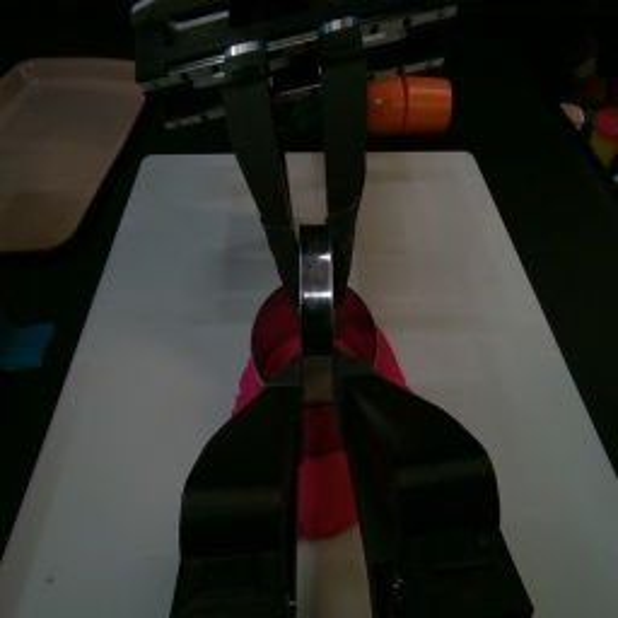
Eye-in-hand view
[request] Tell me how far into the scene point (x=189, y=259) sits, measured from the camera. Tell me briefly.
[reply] Looking through the camera, point (x=189, y=259) is about 23.2 centimetres away.
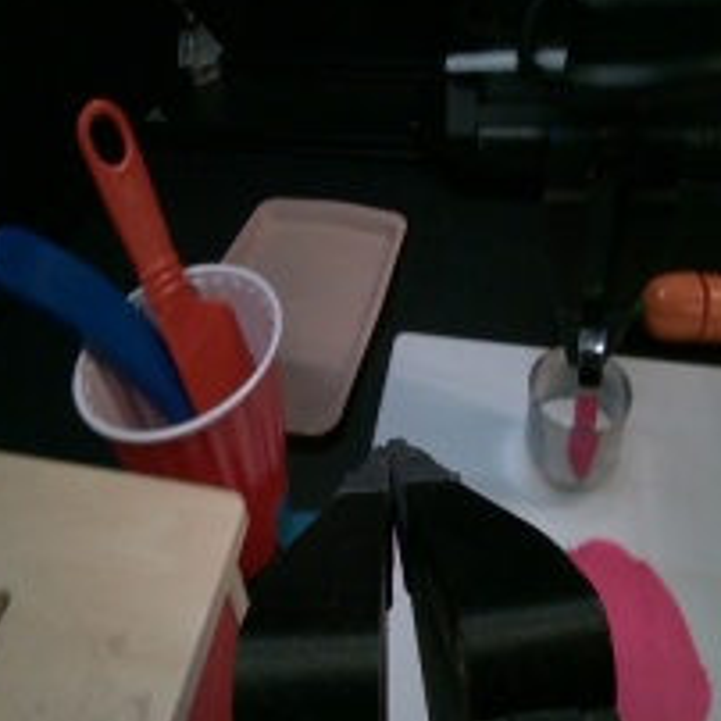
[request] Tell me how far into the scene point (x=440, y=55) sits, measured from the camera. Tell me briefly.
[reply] Looking through the camera, point (x=440, y=55) is about 63.9 centimetres away.
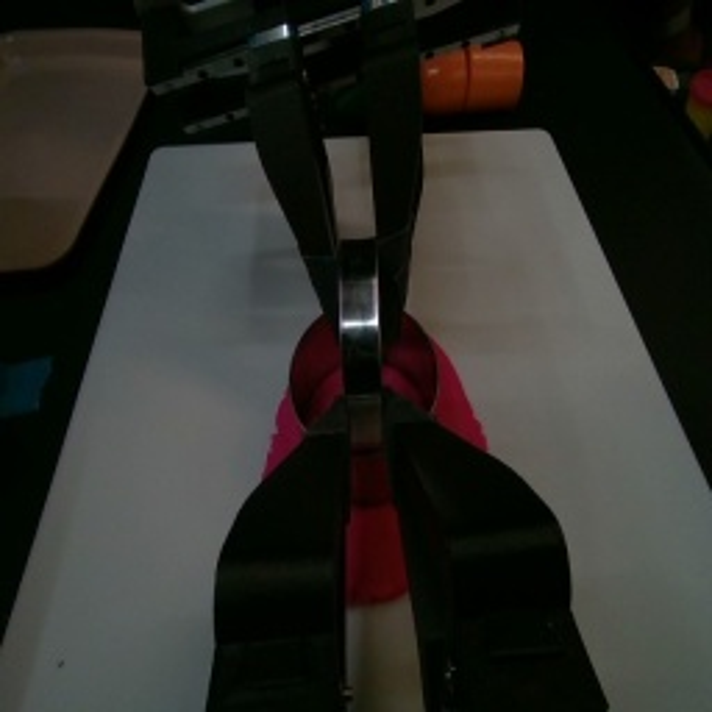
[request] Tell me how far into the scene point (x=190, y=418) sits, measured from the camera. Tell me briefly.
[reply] Looking through the camera, point (x=190, y=418) is about 19.3 centimetres away.
